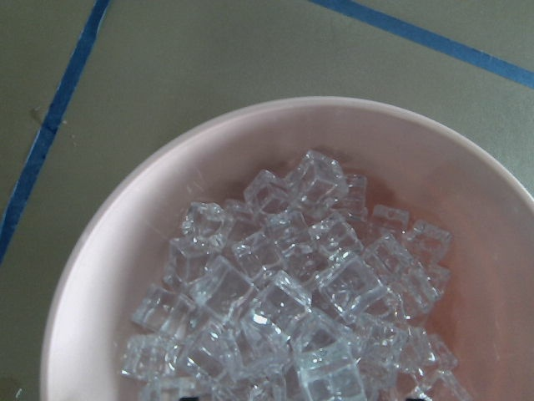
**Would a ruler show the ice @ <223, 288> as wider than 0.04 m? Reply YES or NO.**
NO

